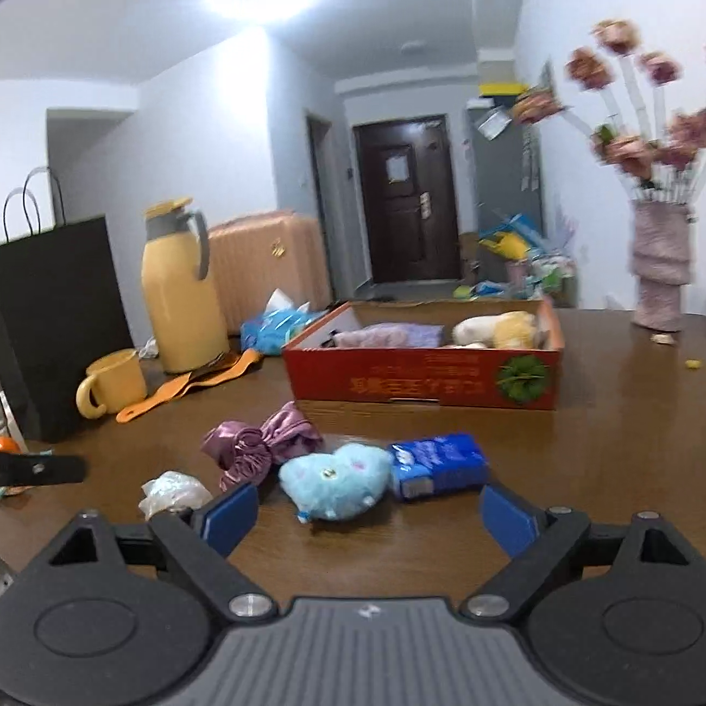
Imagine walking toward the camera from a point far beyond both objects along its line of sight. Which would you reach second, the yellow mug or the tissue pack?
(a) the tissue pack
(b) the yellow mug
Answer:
a
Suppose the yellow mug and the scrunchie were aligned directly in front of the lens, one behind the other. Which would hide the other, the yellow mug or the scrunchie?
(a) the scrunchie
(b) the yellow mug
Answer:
a
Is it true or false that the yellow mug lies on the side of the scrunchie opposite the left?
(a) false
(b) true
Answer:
a
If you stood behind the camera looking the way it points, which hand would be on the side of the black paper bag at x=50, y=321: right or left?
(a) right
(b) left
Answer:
b
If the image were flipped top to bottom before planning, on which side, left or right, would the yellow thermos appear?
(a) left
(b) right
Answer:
a
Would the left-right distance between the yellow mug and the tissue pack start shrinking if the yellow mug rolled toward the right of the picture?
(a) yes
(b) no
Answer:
a
